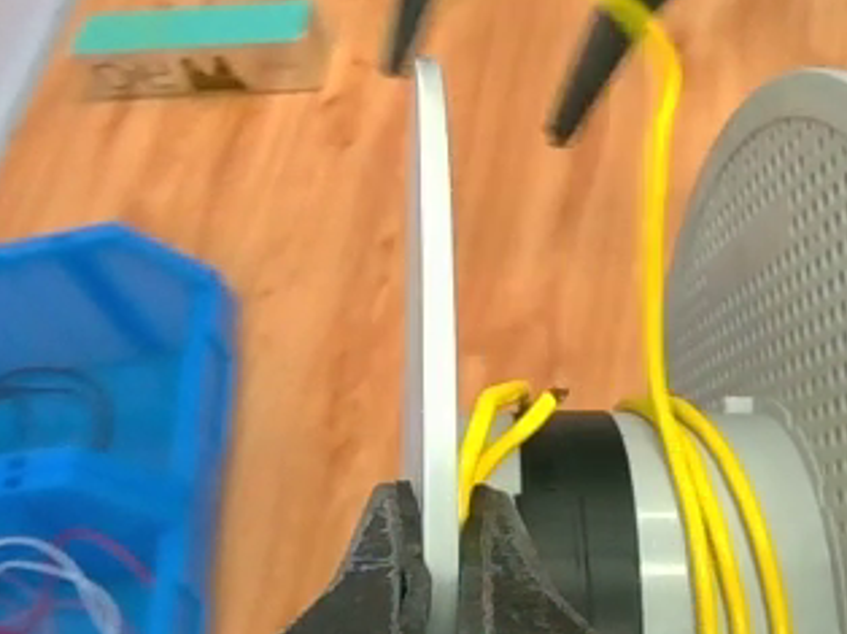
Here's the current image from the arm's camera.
depth of the white perforated spool at column 845, row 319	16 cm.
breadth of the small wooden block	6 cm.
3D dist the white perforated spool at column 845, row 319 to the small wooden block at column 241, row 44	71 cm.
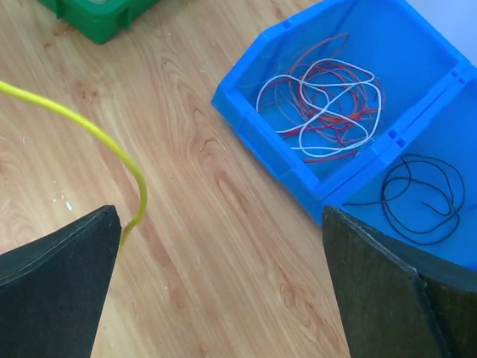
depth of the green tray	36 cm.
breadth of the blue bin at column 396, row 46	15 cm.
3D dist the green tray at column 99, row 20 to the blue bin at column 396, row 46	34 cm.
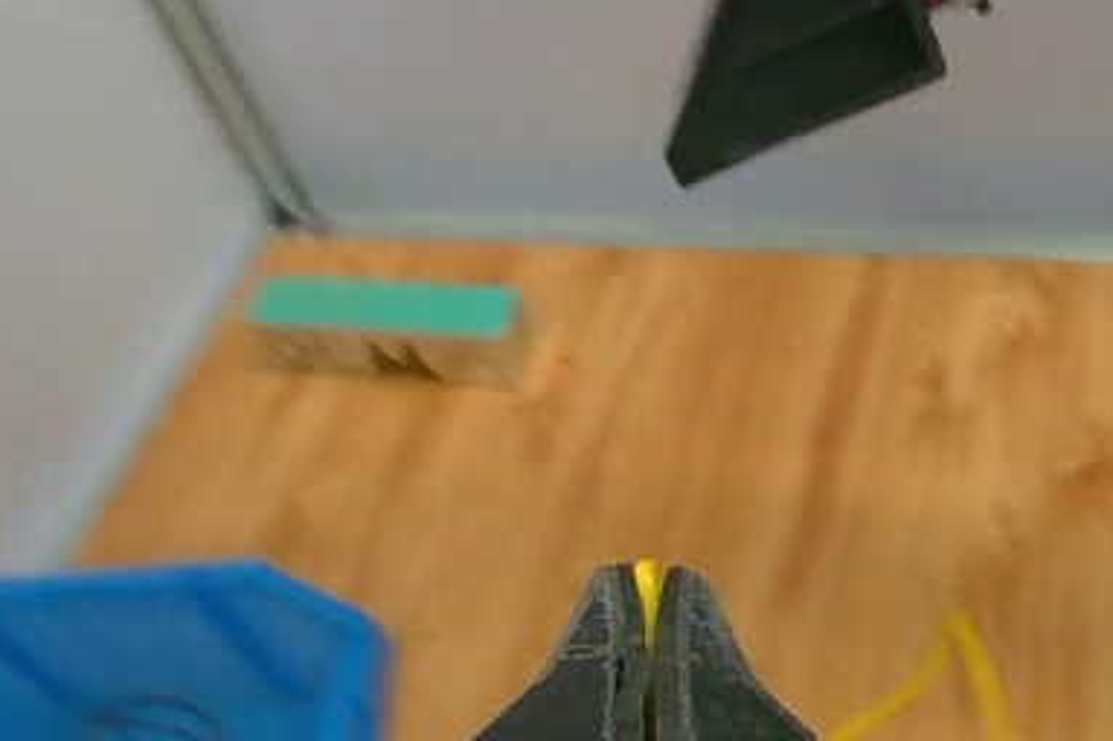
depth of the blue bin	68 cm.
3D dist the small wooden block at column 335, row 324 to the blue bin at column 138, row 693	25 cm.
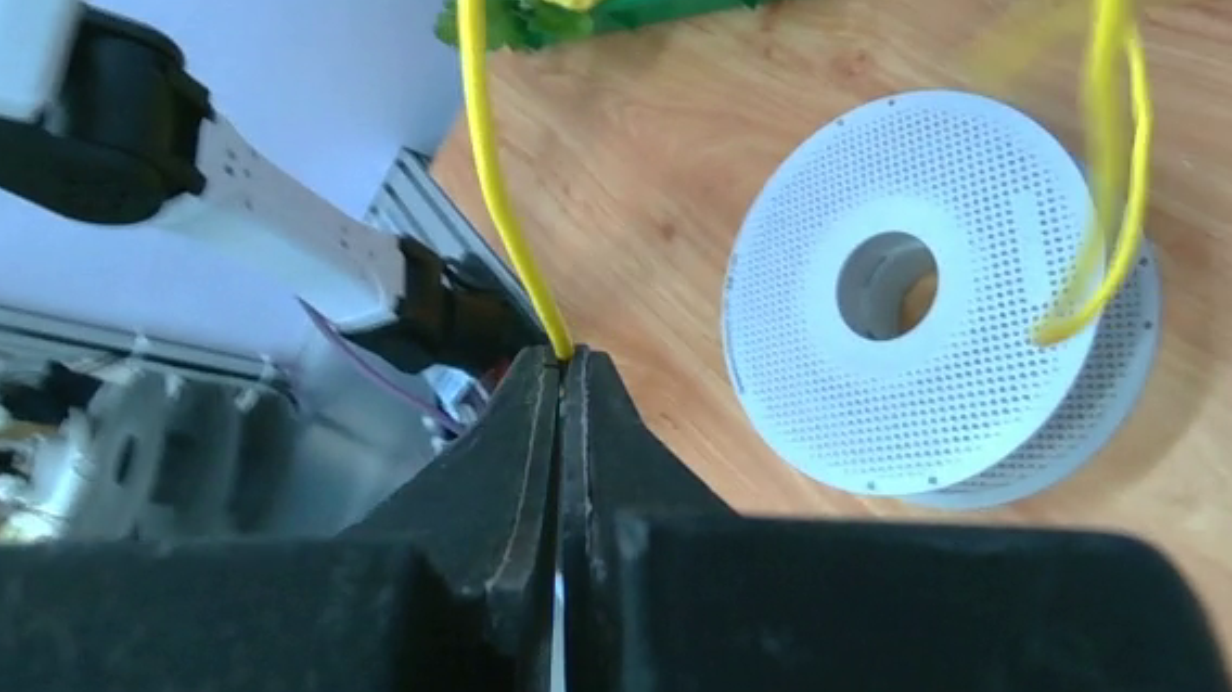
depth of the white spool	41 cm.
3D dist the green tray at column 638, row 5 to the white spool at column 946, row 413	38 cm.
